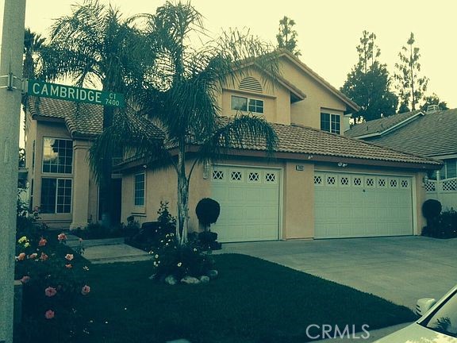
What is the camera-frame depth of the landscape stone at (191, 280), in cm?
780.9
